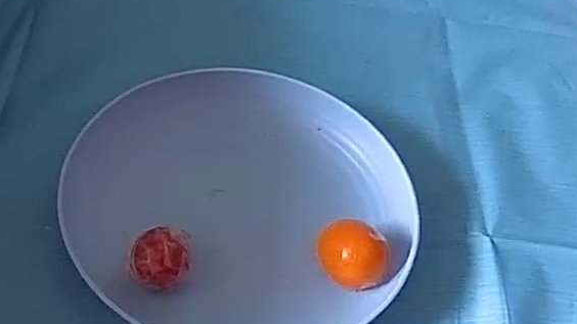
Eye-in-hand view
After a horizontal mirror of the image, is the red fruit located at (160,258) found to the left or right of the small orange located at (351,252)?

right

If you sort the red fruit located at (160,258) and the small orange located at (351,252) by x ascending, which is at index 0, the small orange located at (351,252) or the red fruit located at (160,258)?

the red fruit

